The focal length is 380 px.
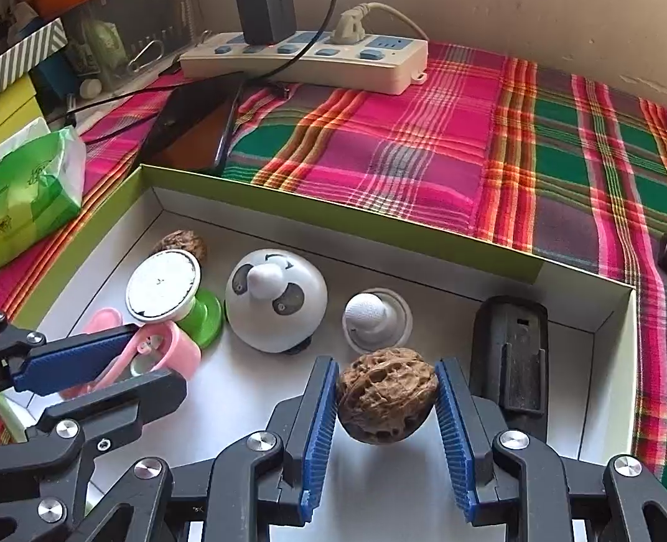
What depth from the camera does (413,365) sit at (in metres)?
0.108

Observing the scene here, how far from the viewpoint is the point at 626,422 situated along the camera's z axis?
0.081 metres

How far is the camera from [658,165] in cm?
20.1

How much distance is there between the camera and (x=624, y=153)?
0.211 metres

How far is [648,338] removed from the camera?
0.423ft

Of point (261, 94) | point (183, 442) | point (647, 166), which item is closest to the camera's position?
point (183, 442)

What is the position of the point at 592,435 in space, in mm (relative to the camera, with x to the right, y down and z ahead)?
(88, 58, 101)

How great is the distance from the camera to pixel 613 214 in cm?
17.6

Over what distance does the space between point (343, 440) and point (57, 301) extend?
0.503 feet

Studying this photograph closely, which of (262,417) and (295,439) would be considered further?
(262,417)

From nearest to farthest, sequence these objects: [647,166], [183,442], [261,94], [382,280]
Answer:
[183,442] < [382,280] < [647,166] < [261,94]

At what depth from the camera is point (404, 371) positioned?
10.6 centimetres

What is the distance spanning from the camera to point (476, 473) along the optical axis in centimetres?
6.8

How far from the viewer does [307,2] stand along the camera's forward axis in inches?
15.58

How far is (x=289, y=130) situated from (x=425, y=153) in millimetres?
95

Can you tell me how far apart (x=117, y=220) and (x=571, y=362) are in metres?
0.227

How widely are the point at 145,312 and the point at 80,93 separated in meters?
0.462

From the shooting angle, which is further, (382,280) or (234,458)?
(382,280)

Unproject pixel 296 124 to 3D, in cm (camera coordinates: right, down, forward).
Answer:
(-2.7, -10.0, 24.9)

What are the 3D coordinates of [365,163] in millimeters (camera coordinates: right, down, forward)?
(18, -62, 217)

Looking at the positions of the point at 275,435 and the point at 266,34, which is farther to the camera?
the point at 266,34

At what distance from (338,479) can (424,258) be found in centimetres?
8.8

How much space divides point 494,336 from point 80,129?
1.457 ft
